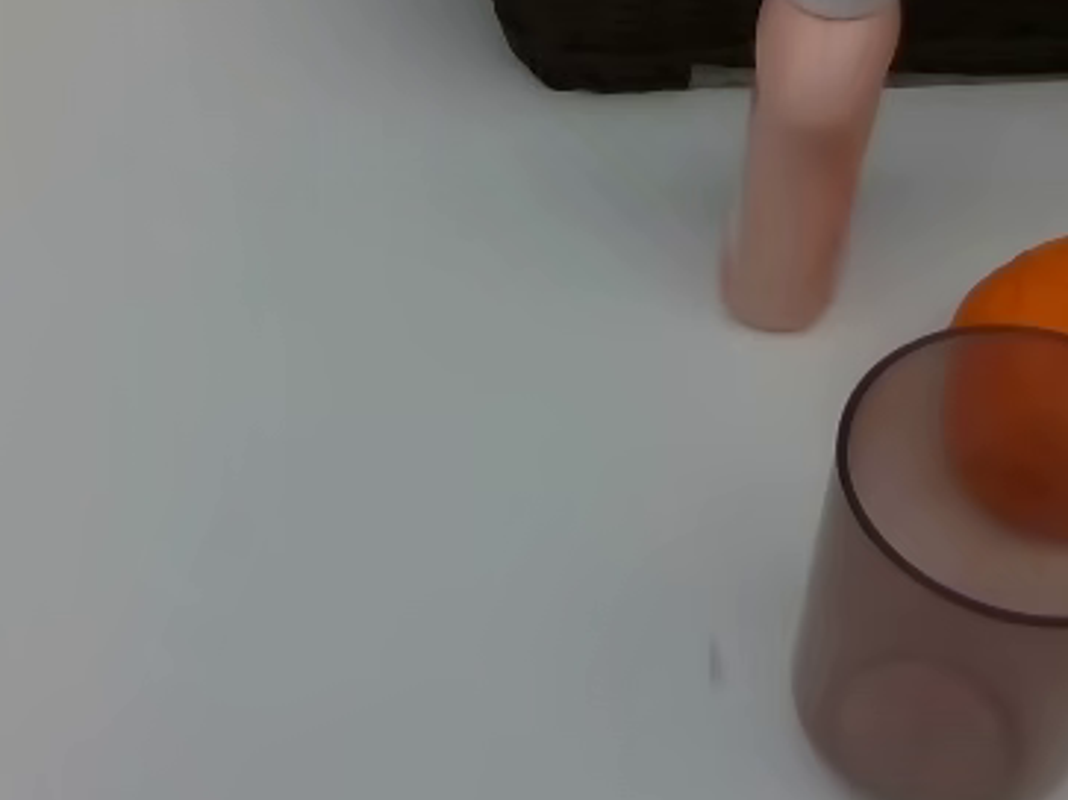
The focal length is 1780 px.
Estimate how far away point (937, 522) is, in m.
0.382
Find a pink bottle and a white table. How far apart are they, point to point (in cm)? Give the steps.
Pink bottle: pixel (816, 125), depth ~ 42.9 cm
White table: pixel (119, 472), depth ~ 45.9 cm
Gap in the image plane ~ 19.2 cm
Depth gap = 45.9 - 42.9 = 3.0 cm
Total distance = sqrt(gap in the image plane**2 + depth gap**2) = sqrt(19.2**2 + 3.0**2) = 19.4 cm
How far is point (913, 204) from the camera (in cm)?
51.5
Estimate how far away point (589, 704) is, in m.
0.421
